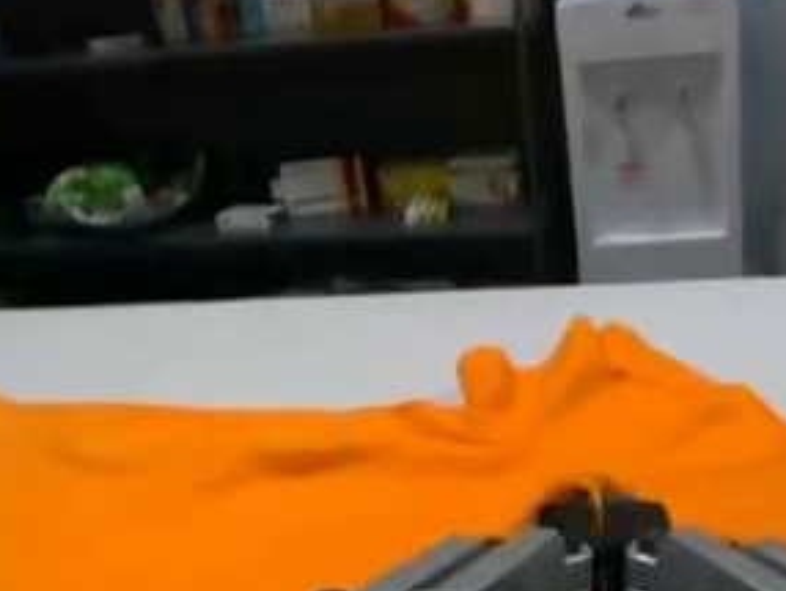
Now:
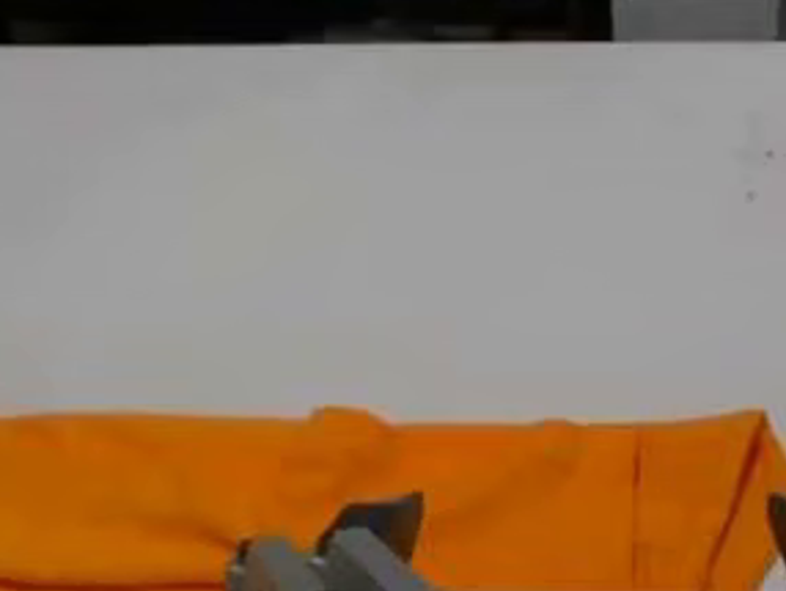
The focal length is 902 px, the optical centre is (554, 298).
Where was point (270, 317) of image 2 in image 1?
out of view
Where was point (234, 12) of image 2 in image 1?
[192, 275]
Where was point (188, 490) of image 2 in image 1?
out of view
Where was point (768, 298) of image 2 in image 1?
out of view
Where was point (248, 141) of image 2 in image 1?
[233, 403]
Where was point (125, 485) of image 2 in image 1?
out of view
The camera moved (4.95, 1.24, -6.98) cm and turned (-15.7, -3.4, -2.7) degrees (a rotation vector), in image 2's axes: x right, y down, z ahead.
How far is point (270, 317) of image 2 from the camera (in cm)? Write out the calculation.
Same point in image 1: out of view, so can't triangulate
Depth ~ 45.6 cm
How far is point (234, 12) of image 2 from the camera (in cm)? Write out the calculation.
Same point in image 1: (192, 275)
Lens distortion: small
Corrected for the turn = (192, 275) rotated by (15.7, 3.4, 2.7) degrees = (245, 6)
Shift in x = 245 - 234 = 11 px
Pixels from centre = 245 - 554 = -309 px
Depth = (focal length * move right - pixels from centre * move ahead) / shift = (902 * 4.95 - (-309) * (-6.98)) / 11 = (4464.9 - 2156.82) / 11 = 2308.08 / 11 = 209.8 cm
